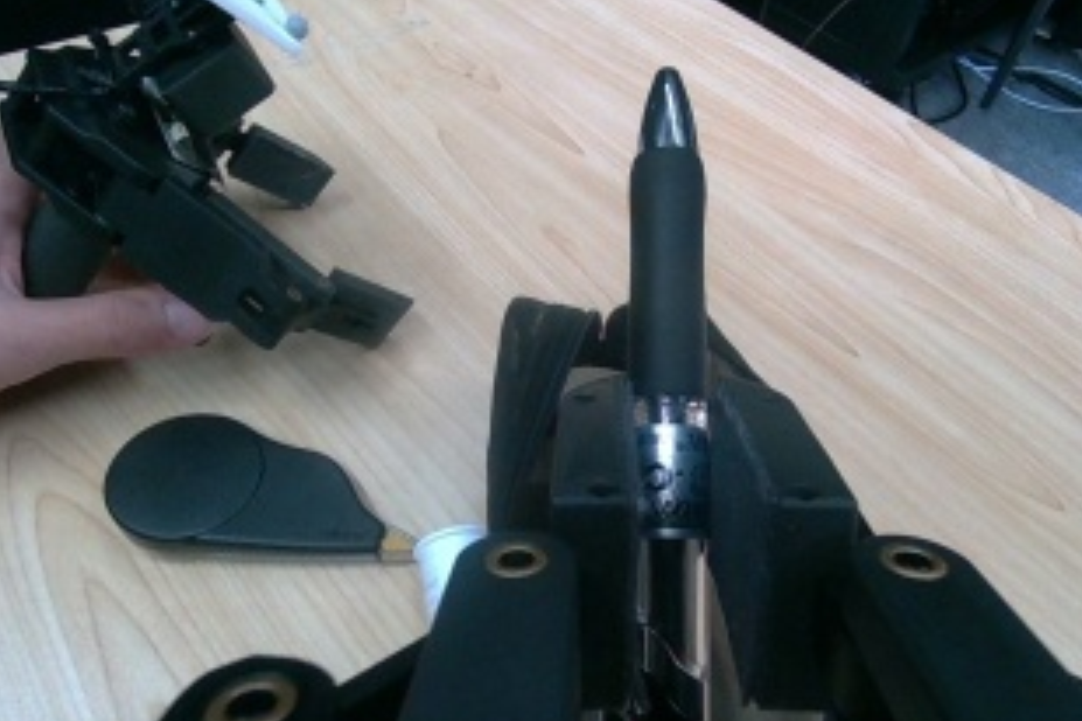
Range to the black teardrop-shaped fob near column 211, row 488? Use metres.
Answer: Close to 0.241 m.
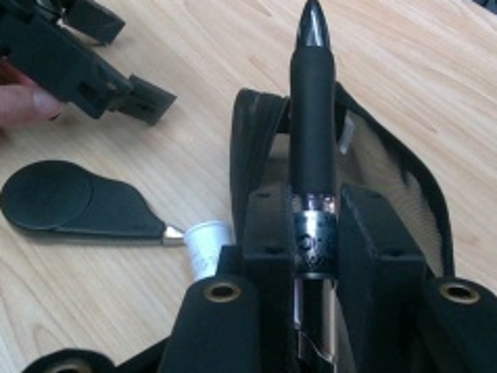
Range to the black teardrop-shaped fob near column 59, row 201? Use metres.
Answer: Close to 0.244 m.
